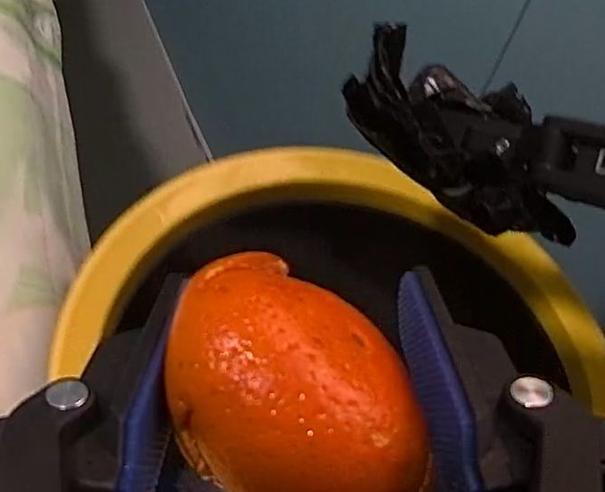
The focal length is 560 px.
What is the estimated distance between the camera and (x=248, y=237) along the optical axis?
30.3cm

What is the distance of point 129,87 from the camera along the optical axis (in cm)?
111.0

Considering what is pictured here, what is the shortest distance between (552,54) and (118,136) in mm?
854

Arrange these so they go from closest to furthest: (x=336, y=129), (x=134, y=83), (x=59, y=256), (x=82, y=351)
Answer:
1. (x=82, y=351)
2. (x=59, y=256)
3. (x=336, y=129)
4. (x=134, y=83)

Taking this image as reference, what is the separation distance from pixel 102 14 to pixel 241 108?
659 millimetres

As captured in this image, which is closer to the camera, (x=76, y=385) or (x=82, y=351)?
(x=76, y=385)

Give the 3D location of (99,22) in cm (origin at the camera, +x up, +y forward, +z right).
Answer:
(53.9, 123.3, -50.8)

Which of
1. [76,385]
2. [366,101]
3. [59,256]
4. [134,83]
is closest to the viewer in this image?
[76,385]

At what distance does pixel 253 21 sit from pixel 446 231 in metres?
0.579

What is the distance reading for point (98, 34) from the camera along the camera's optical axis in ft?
3.929

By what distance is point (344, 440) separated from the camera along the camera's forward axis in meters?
0.086

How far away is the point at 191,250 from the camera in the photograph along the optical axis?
0.275 meters

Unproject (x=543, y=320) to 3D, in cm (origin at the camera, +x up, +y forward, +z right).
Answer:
(-4.6, 29.0, 13.3)

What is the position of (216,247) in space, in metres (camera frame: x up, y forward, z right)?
(-0.001, 0.289, -0.045)

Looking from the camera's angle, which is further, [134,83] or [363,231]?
[134,83]

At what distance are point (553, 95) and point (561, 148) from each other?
10.43 inches

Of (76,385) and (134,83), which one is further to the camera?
(134,83)

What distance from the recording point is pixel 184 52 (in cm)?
108.5

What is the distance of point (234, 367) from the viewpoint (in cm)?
8.9

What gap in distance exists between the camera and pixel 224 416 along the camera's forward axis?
0.088m

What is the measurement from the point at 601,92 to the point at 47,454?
1.224ft

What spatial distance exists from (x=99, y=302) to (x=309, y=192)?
0.435 feet

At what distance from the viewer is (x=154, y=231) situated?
24.9cm
